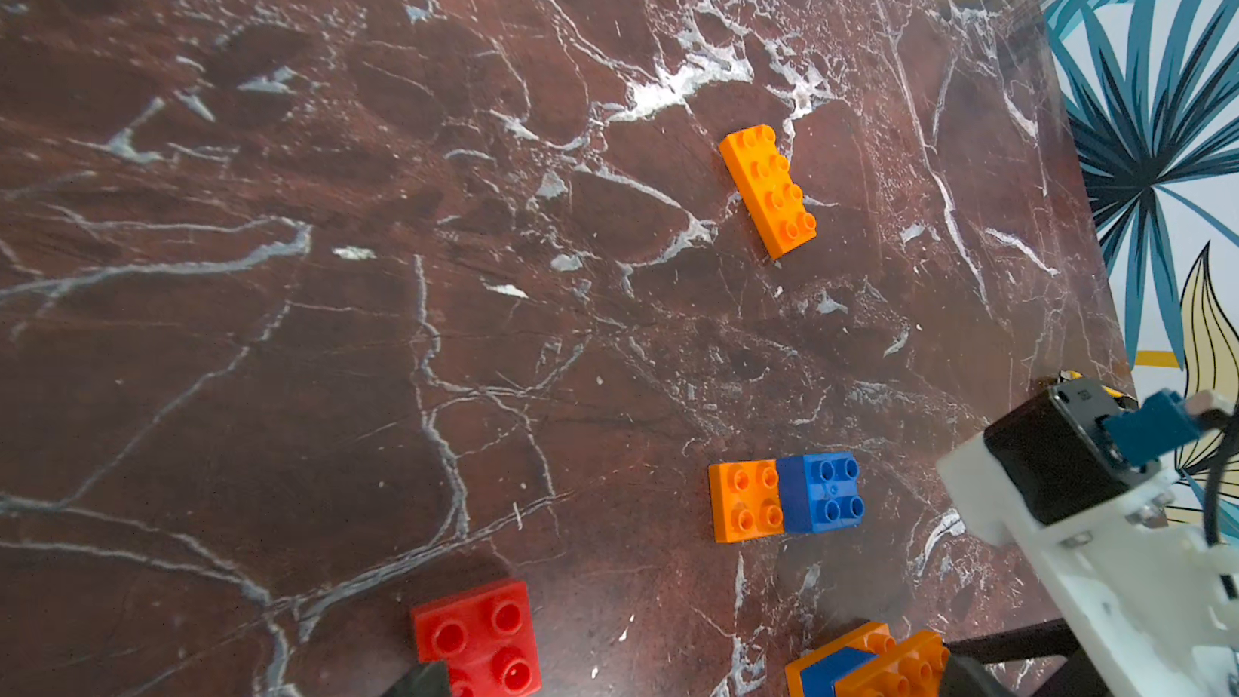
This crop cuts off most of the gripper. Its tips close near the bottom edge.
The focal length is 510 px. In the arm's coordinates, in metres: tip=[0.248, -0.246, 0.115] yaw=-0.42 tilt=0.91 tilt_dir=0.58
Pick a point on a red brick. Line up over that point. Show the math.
Red brick: at (481, 649)
Where the gripper would land: (526, 616)
Gap right in the picture ≈ -0.019 m
Gap up in the picture ≈ -0.005 m
Picture right, in the arm's axes = (cos(yaw), sin(yaw)) = (cos(-0.42), sin(-0.42)) = (0.913, -0.408)
Picture up, in the arm's axes = (-sin(yaw), cos(yaw)) = (0.408, 0.913)
Move = gap right · picture right + gap up · picture up = -0.019 · (0.913, -0.408) + (-0.005) · (0.408, 0.913) = (-0.019, 0.003) m
Goal = tip + move = (0.248, -0.246) + (-0.019, 0.003) = (0.229, -0.243) m
Distance to move = √((-0.019)² + 0.003²) = 0.019 m
Already lined up (within 0.02 m)? 0.019 < 0.02, so yes
